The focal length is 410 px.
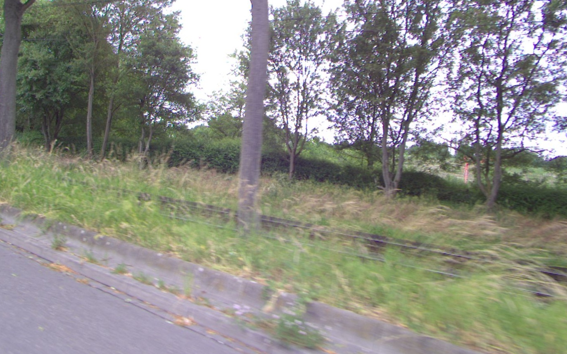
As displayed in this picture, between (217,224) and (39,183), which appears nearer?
(217,224)

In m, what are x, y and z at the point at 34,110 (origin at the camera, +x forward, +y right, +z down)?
(26.44, -16.85, -4.30)

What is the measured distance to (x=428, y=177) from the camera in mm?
20391

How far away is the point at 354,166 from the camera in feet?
72.5

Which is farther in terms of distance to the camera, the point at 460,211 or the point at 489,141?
the point at 489,141

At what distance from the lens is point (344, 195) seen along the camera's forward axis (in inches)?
731

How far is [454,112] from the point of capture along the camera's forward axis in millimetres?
18783

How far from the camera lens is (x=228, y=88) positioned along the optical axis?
29.2m

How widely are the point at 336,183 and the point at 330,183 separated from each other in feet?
0.97

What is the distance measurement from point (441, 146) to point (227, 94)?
15.2m

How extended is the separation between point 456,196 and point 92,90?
2231 cm

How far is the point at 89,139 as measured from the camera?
2566 cm

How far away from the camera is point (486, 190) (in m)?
17.7

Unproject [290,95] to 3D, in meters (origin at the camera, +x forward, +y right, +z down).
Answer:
(20.10, 0.31, -3.86)

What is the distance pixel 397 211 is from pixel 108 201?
13075 millimetres

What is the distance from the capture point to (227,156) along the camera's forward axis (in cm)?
2404

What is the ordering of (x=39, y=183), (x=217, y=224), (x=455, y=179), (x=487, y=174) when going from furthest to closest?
(x=455, y=179) > (x=487, y=174) > (x=39, y=183) > (x=217, y=224)

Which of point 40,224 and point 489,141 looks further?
point 489,141

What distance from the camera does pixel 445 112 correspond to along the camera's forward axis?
21.9 meters

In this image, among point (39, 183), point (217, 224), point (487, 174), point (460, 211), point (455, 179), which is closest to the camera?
point (217, 224)

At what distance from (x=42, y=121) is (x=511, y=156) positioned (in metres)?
28.5

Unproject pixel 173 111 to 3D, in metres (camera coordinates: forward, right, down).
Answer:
(26.45, -7.25, -4.16)

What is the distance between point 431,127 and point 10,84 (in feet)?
65.7
